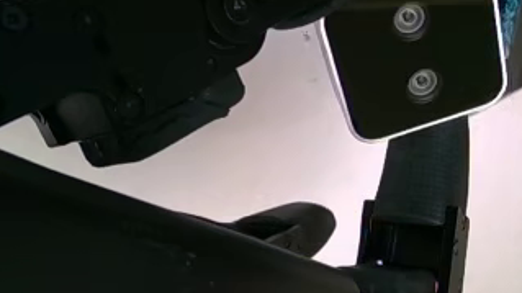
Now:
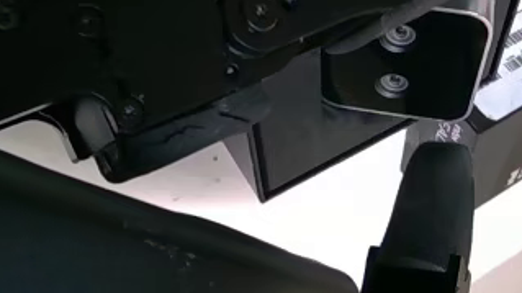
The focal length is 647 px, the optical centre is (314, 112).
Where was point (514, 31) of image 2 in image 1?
out of view
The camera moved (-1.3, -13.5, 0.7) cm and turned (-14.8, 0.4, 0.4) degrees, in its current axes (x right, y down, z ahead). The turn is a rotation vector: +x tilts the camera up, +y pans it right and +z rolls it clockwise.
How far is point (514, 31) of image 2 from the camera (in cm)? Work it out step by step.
Match in image 1: out of view, so can't triangulate
Depth ≈ 27.3 cm
